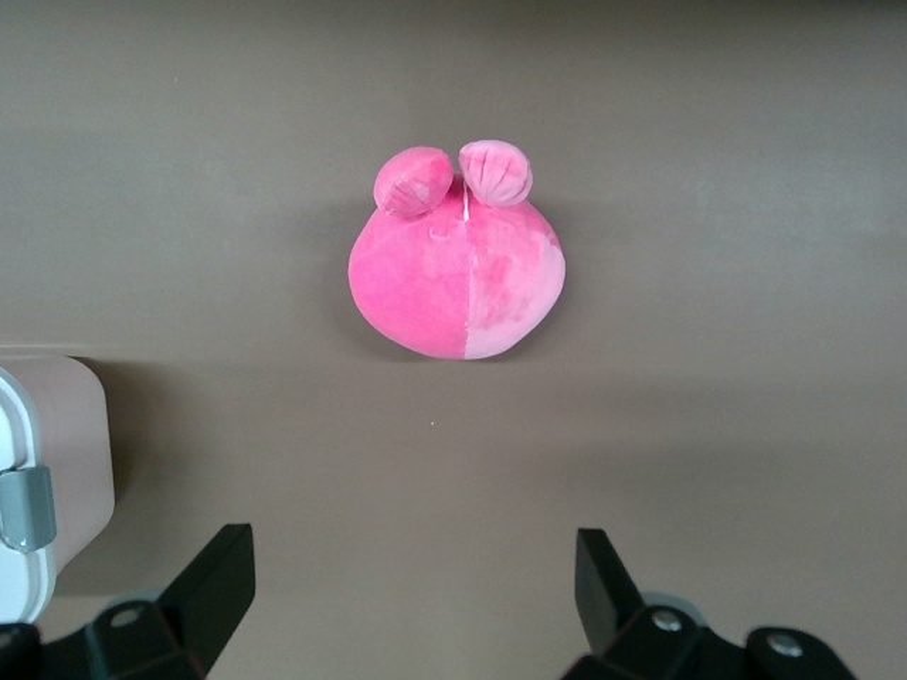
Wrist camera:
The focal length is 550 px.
In this picture, the toy is left of the gripper or right? Reply in plain English. I'm going with right.
In this picture, the lid at pixel (26, 496) is left of the gripper or right? Reply in plain English. I'm going with left.
fingertips to the lid at pixel (26, 496), forward component along the approach axis only? Report lengths in m. Reply in plain English. 0.244 meters or so.
Robot, how far forward along the gripper's pointing direction is the toy from your fingertips? Report lengths in m. Reply in plain English. I'd say 0.261 meters.
Using the camera on the wrist, should the hand be nudged up or down to point right at the toy? Reply in plain English. Shift up.
